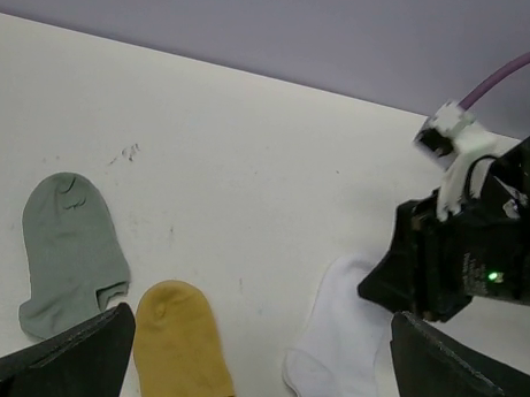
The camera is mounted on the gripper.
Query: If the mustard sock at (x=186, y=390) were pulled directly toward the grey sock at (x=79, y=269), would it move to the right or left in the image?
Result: left
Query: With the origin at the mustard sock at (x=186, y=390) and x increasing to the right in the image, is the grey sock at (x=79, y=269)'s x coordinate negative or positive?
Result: negative
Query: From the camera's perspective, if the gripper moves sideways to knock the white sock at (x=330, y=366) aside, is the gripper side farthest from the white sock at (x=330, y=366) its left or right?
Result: left
